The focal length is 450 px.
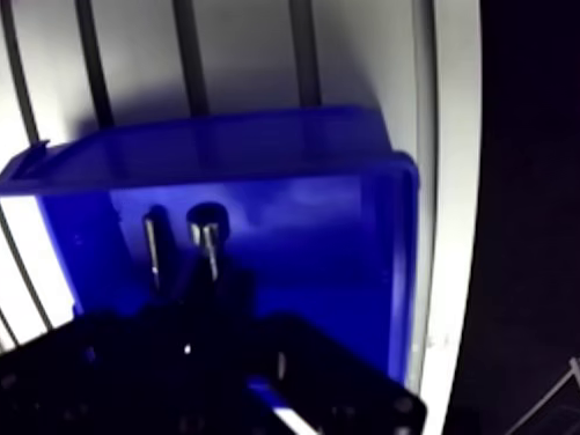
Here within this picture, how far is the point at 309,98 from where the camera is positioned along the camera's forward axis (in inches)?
7.51

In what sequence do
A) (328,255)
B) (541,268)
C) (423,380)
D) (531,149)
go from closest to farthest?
(328,255)
(423,380)
(531,149)
(541,268)

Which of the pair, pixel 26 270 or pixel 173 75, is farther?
pixel 26 270

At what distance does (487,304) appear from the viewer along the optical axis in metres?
1.34

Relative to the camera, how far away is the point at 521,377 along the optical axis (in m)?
1.49

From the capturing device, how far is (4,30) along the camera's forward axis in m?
0.18

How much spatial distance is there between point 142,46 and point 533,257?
134.6 centimetres

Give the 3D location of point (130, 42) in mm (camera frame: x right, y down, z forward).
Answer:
(-73, -80, 182)

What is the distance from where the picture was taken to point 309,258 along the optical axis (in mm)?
220

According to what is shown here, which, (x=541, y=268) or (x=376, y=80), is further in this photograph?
(x=541, y=268)

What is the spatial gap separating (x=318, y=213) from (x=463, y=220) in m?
0.07

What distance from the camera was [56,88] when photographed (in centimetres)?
19.6

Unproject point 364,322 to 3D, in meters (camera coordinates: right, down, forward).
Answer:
(0.034, 0.047, 0.196)

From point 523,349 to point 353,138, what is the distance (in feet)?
5.29

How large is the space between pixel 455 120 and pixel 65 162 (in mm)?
163

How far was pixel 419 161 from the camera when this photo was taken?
19.7 cm

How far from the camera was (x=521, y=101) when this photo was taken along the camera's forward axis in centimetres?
101.3

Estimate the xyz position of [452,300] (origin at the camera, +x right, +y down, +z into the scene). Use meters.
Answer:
(0.087, 0.044, 0.224)

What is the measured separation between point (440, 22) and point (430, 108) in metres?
0.04

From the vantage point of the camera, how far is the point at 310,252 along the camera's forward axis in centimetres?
21.8

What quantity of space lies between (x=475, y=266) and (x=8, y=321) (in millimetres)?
1256

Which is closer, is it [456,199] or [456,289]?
[456,199]

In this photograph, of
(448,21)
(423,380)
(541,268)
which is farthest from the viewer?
(541,268)
